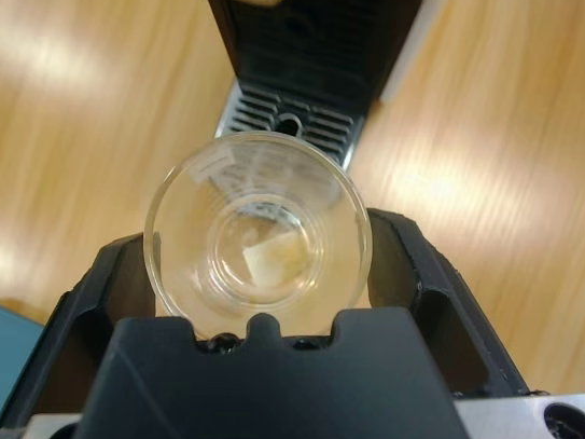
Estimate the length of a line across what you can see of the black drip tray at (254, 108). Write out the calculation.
Real size ≈ 8.2 cm
Edge pixels: (225, 108), (356, 141)
Size in pixels = sqrt((356 - 225)^2 + (141 - 108)^2) = 135 px
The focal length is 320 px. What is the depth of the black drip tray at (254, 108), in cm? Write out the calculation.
Depth = focal length * real size / size in pixels = 320 * 8.2 / 135 = 19.4 cm
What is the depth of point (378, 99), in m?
0.209
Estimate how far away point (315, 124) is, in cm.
19.2
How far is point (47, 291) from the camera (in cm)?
23.5
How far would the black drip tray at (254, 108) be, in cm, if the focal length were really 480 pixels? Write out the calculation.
Depth = focal length * real size / size in pixels = 480 * 8.2 / 135 = 29.2 cm
